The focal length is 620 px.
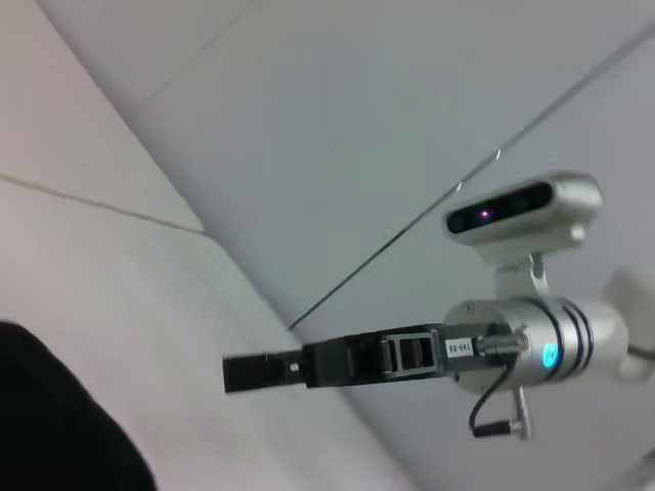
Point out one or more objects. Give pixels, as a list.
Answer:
- small white label (456, 347)

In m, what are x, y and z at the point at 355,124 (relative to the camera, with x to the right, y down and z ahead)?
(0.044, -0.157, 0.783)

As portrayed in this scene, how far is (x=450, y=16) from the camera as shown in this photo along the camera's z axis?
0.760 m

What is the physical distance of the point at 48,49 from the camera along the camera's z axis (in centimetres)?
78.7

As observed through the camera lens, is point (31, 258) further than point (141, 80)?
No

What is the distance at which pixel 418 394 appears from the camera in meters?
0.761

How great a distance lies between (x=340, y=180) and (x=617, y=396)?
1.332ft

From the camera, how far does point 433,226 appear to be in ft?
2.484

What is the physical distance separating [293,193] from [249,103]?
0.133 m

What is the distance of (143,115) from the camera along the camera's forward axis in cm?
85.2

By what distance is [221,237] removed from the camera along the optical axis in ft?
2.700

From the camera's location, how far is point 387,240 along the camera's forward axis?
30.33 inches

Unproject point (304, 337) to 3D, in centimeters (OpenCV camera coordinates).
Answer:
(-2.1, 11.3, 79.2)

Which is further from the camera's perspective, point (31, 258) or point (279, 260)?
point (279, 260)

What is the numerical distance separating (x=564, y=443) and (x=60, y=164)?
2.006 feet

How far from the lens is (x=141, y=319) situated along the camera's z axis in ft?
1.585

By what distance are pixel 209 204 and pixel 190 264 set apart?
0.171 meters
